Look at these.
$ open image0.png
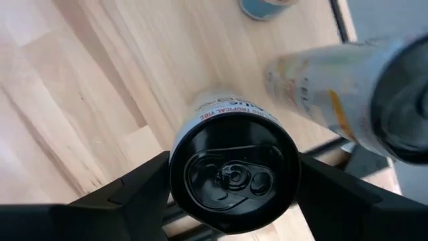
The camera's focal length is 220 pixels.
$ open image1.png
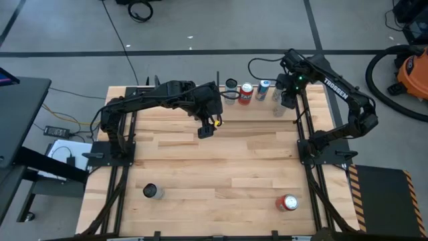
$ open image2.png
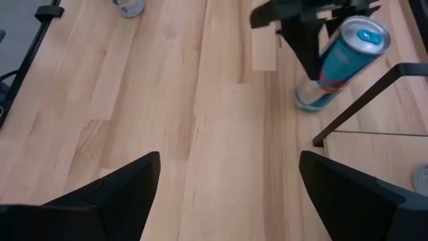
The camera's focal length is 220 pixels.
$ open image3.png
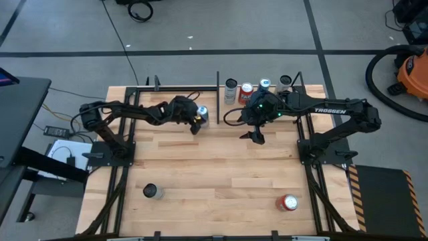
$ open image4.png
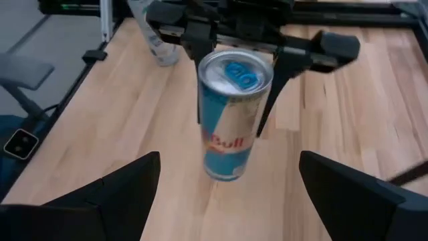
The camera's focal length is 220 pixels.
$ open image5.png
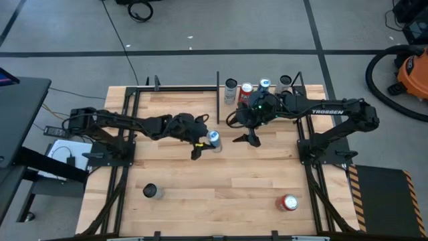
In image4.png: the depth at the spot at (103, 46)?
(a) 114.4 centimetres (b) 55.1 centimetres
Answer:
(b) 55.1 centimetres
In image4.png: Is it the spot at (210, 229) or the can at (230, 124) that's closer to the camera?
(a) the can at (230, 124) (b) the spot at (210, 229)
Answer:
(a) the can at (230, 124)
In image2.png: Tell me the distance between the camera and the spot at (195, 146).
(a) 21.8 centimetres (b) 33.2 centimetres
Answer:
(b) 33.2 centimetres
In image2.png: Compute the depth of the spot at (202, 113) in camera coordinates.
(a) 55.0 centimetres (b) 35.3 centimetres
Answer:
(b) 35.3 centimetres
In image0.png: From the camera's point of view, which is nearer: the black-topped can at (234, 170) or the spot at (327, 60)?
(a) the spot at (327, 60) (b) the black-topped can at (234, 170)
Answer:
(b) the black-topped can at (234, 170)
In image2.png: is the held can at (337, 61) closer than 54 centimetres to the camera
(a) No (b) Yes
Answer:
(b) Yes
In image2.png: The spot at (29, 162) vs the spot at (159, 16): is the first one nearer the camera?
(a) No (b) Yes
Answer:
(b) Yes
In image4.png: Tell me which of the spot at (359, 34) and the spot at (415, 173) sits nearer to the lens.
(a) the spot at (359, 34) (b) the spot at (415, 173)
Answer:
(b) the spot at (415, 173)
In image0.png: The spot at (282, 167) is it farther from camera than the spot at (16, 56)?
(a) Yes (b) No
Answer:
(b) No
